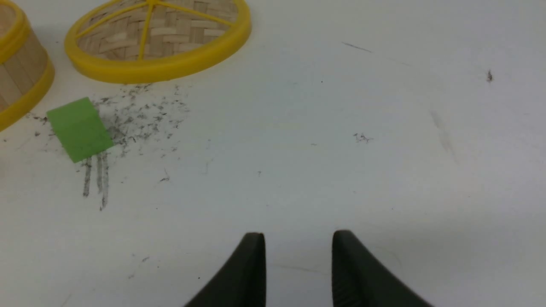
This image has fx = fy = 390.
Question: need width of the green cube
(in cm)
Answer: 3.4 cm

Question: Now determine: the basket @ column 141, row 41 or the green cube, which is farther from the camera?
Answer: the basket

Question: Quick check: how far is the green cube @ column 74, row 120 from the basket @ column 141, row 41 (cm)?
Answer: 14.2 cm

